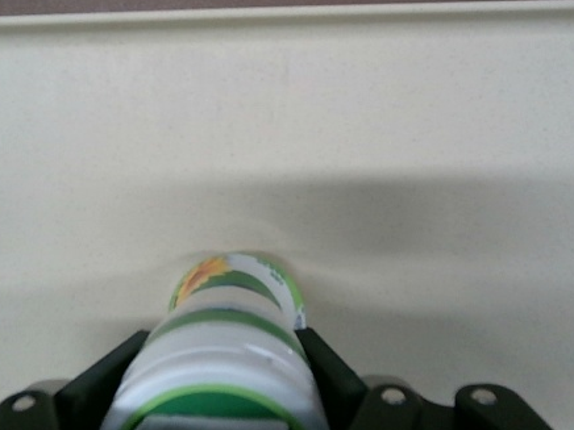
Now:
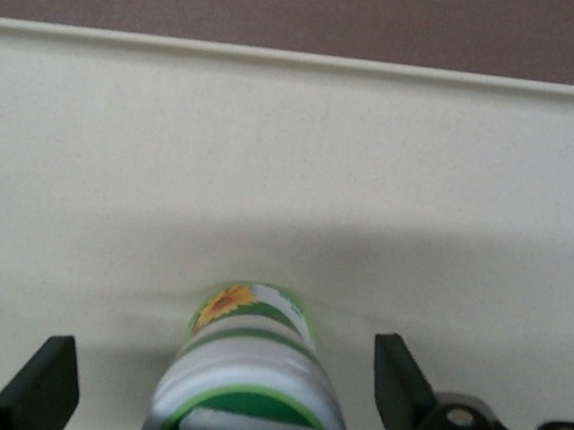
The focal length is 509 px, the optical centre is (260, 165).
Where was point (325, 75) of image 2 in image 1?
[279, 28]
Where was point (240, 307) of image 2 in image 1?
[212, 278]
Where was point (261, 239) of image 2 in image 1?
[237, 210]
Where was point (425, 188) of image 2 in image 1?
[401, 133]
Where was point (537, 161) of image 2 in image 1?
[518, 87]
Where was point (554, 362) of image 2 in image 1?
[560, 295]
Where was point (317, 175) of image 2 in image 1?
[285, 135]
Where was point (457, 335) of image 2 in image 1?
[454, 281]
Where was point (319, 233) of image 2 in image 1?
[295, 195]
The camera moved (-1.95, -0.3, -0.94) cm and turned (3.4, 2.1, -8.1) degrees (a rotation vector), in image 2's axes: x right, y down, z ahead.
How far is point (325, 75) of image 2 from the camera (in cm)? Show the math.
Same point in image 1: (279, 28)
Lens distortion: small
With the camera's turn undone = (279, 28) rotated by (-3.4, -2.1, 8.1) degrees = (277, 63)
Disparity in x = 277 - 325 = -48 px
Pixels from centre = 277 - 260 = 17 px
Depth = (focal length × move right - pixels from centre × move ahead) / disparity = (509 × (-1.95) - 17 × (-0.94)) / (-48) = (-992.55 - (-15.98)) / (-48) = -976.57 / (-48) = 20.3 cm
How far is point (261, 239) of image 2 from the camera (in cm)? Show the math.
Same point in image 1: (237, 210)
Lens distortion: small
With the camera's turn undone = (237, 210) rotated by (-3.4, -2.1, 8.1) degrees = (210, 236)
Disparity in x = 210 - 261 = -51 px
Pixels from centre = 210 - 260 = -50 px
Depth = (focal length × move right - pixels from centre × move ahead) / disparity = (509 × (-1.95) - (-50) × (-0.94)) / (-51) = (-992.55 - 47) / (-51) = -1039.55 / (-51) = 20.4 cm
